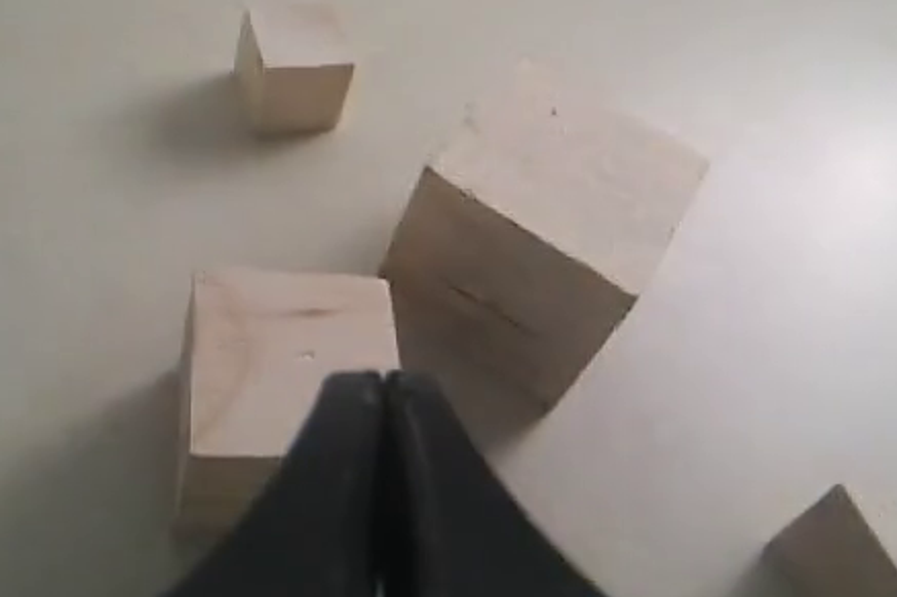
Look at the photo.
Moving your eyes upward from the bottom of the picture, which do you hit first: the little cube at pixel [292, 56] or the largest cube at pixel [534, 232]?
the largest cube
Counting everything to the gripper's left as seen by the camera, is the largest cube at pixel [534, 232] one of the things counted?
no
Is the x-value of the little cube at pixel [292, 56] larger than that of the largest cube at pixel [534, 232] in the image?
no
